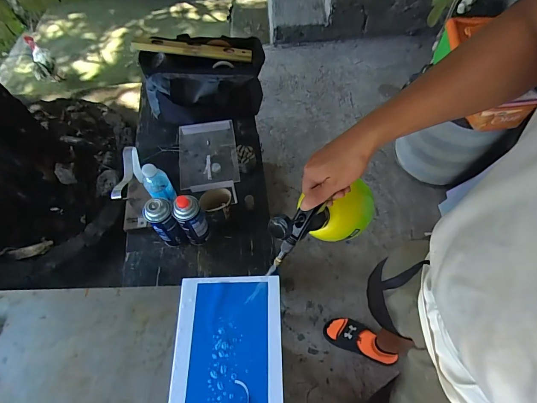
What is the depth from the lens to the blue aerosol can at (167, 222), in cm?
82.7
